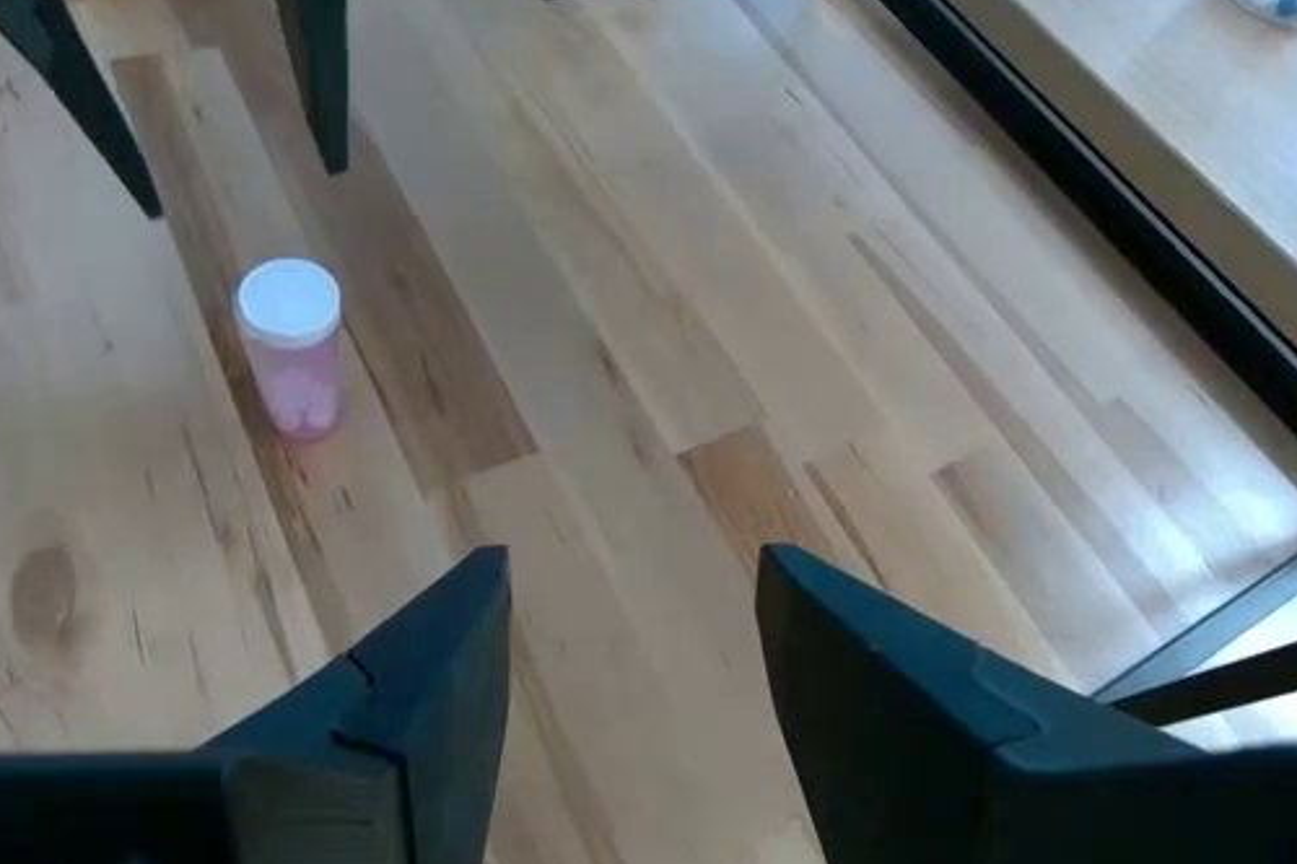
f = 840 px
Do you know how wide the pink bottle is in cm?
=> About 2.4 centimetres.
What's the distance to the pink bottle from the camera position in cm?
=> About 22.8 centimetres.
